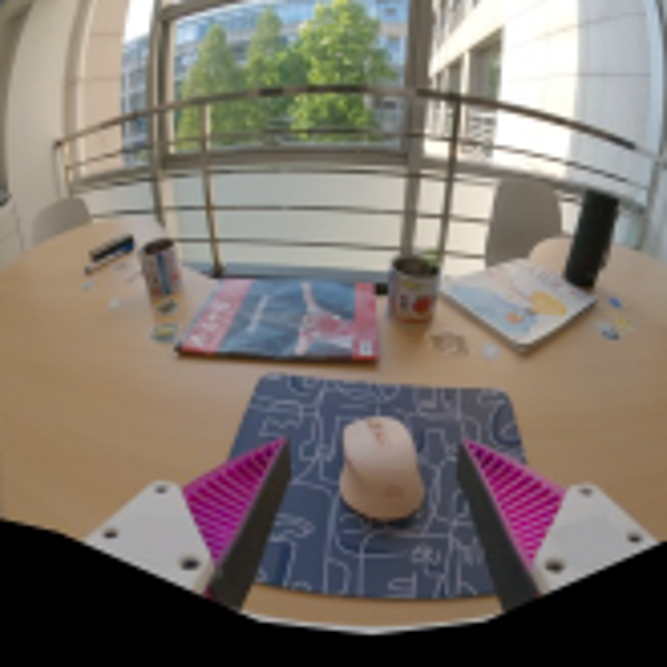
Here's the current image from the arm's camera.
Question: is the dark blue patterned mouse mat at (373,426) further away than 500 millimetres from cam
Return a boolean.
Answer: false

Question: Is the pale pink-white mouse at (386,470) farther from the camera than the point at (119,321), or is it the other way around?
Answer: The point at (119,321), it's more distant.

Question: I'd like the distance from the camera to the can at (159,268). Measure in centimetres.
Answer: About 56.3 centimetres from the camera.

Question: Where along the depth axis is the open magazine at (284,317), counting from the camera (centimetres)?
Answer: 52.4 centimetres.

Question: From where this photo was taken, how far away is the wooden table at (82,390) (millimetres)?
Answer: Depth: 400 millimetres.

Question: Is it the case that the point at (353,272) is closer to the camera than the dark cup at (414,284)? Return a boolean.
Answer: false

